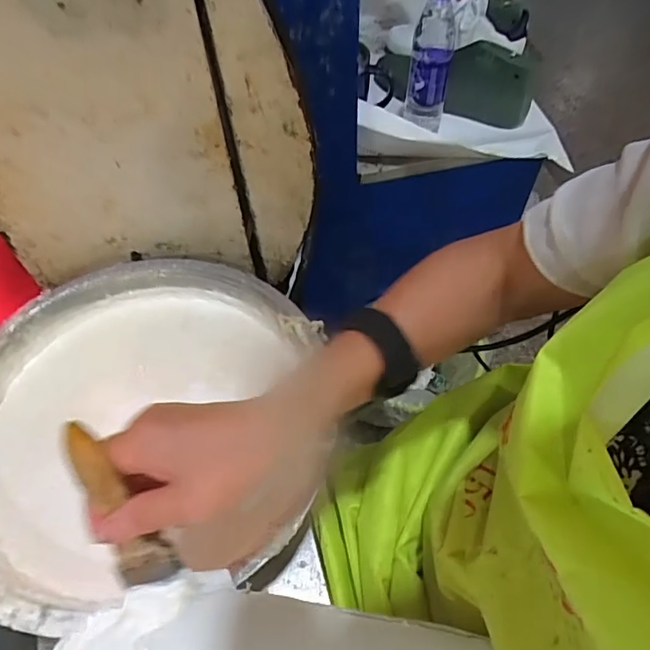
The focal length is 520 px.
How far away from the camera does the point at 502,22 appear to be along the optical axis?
88.5 centimetres

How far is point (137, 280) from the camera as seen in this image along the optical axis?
0.54m

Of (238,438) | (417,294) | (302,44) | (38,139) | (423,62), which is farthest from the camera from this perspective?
(423,62)

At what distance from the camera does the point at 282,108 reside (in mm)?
468

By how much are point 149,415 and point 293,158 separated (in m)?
0.31

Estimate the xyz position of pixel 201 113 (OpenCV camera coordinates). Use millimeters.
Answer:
(-102, -177, 450)

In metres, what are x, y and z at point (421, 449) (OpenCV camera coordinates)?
(0.094, 0.120, 0.487)

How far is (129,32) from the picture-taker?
1.283 feet

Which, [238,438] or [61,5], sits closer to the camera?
[238,438]

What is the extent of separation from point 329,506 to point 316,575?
6.0 centimetres

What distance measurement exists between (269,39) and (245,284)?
0.21 m

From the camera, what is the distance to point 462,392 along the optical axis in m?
0.51

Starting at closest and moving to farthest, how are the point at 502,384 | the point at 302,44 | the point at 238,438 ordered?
the point at 238,438, the point at 502,384, the point at 302,44

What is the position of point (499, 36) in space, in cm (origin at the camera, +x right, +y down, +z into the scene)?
(30.2, -49.6, 89.2)

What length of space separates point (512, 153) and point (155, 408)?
0.74 m

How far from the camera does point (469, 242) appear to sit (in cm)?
36.6

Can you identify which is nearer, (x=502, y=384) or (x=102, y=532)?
(x=102, y=532)

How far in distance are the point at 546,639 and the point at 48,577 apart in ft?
1.20

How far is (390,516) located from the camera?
45.4 centimetres

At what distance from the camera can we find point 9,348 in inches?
19.72

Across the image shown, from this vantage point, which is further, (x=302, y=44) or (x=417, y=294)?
(x=302, y=44)

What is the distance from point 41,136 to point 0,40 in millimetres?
72

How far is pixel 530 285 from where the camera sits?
0.36m
